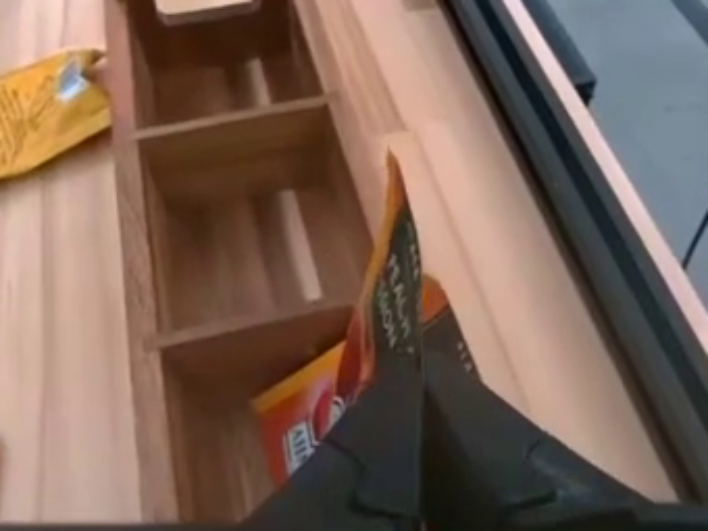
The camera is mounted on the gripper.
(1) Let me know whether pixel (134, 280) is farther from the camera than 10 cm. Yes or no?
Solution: Yes.
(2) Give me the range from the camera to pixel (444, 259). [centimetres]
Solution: Approx. 24.7 cm.
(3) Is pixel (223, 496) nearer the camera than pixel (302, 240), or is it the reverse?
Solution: Pixel (223, 496).
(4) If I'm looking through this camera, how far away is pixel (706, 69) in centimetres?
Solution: Approx. 153.9 cm.
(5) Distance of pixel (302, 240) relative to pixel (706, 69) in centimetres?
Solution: Approx. 159.7 cm.
